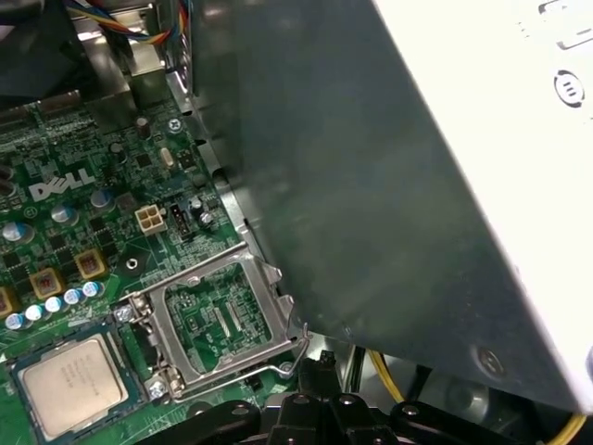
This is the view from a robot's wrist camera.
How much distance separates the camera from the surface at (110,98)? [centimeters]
15.3 centimeters.
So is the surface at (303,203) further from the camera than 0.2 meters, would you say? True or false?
False.
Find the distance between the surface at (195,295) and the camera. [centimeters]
17.2 centimeters.
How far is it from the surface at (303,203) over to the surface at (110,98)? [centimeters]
10.2 centimeters.
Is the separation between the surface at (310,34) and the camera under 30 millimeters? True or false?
False.
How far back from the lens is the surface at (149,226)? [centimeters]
16.8 centimeters.
